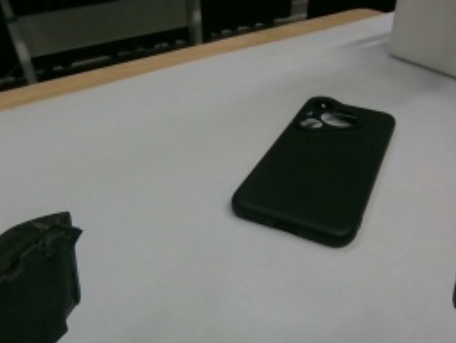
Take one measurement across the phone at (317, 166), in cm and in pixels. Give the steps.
Real span ≈ 7.4 cm
Opposite edges: (270, 150), (372, 186)
Apparent span = √((372 - 270)² + (186 - 150)²) = 108 px
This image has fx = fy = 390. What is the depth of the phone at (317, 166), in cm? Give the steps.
Distance = focal length × real span / apparent span = 390 × 7.4 / 108 = 26.7 cm
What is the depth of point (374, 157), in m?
0.274
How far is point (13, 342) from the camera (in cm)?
6.6
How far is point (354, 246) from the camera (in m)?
0.222
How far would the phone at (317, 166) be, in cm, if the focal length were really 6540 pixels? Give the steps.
Distance = focal length × real span / apparent span = 6540 × 7.4 / 108 = 448.1 cm
